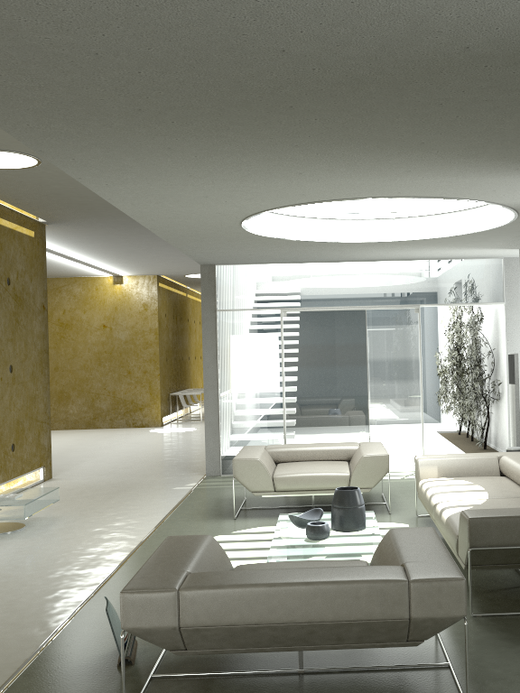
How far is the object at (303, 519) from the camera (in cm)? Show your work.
Edge pixels: (290, 519), (323, 511)
Physical size: about 26.3 cm
Size in pixels = sqrt((323 - 290)^2 + (519 - 511)^2) = 34 px
Focal length: about 800 px
Depth = focal length * physical size / size in pixels = 800 * 26.3 / 34 = 618.8 cm
